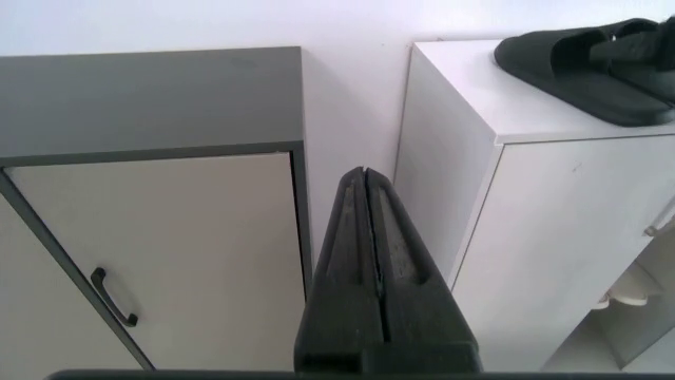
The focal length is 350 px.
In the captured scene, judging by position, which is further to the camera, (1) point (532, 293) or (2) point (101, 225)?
(1) point (532, 293)

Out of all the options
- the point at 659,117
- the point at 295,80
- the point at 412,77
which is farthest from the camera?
the point at 412,77

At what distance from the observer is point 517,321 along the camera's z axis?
20.70 inches

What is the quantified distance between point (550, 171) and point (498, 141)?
74 mm

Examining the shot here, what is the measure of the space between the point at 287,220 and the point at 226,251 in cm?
8.2

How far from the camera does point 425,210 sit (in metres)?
0.49

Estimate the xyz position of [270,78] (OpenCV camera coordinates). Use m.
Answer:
(-0.077, -0.135, 0.400)

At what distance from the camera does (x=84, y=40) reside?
47.5cm

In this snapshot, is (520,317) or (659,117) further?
(520,317)

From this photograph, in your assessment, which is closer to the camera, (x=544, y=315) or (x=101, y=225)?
(x=101, y=225)

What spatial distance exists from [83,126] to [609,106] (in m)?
0.48

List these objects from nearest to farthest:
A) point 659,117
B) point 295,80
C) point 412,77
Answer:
1. point 659,117
2. point 295,80
3. point 412,77

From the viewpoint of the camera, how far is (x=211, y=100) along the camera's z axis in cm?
35.6

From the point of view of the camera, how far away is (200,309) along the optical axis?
443 mm

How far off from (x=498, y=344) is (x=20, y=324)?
0.69 m

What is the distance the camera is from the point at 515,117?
0.32m

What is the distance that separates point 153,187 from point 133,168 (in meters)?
0.02

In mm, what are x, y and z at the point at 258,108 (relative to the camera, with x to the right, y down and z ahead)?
(-77, -86, 341)

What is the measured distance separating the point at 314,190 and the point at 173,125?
0.38 m

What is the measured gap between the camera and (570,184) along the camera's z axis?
13.54 inches

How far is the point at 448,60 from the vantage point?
1.440 ft

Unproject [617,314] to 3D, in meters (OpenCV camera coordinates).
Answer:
(0.555, 0.235, 0.675)

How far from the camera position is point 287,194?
332 millimetres
